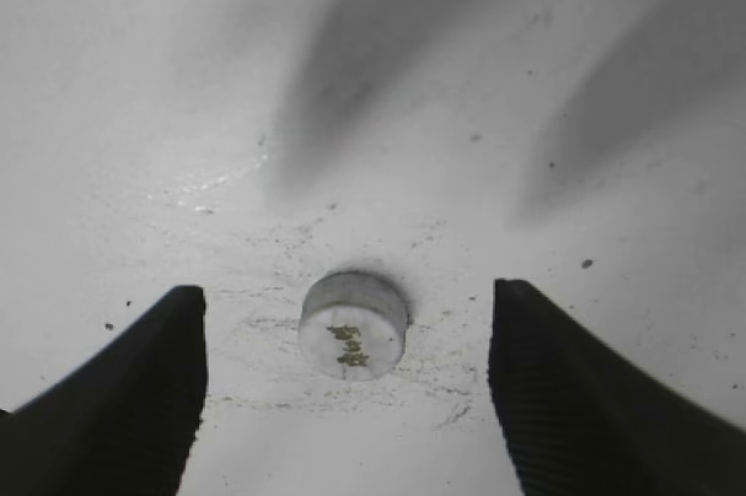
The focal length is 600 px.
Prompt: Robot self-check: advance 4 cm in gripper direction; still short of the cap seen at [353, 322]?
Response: No

